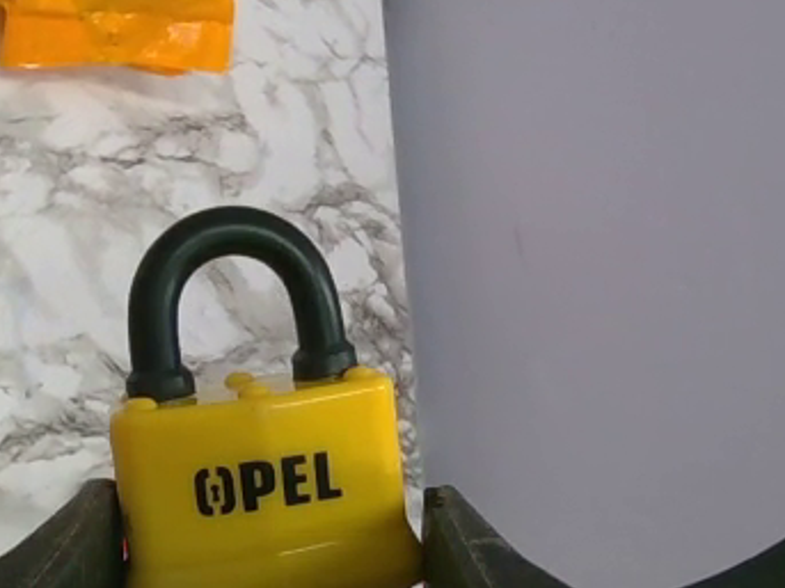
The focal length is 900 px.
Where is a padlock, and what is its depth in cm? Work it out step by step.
Location: (257, 483)
Endpoints: (110, 438), (392, 392)
Size in the image = √((392 - 110)² + (438 - 392)²) = 286 px
Physical size ≈ 4.3 cm
Depth = focal length × physical size / size in the image = 900 × 4.3 / 286 = 13.5 cm
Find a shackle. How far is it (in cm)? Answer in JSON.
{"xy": [223, 232], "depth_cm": 13.8}
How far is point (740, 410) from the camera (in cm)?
60.4
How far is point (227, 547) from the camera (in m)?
0.13
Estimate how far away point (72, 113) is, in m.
0.47
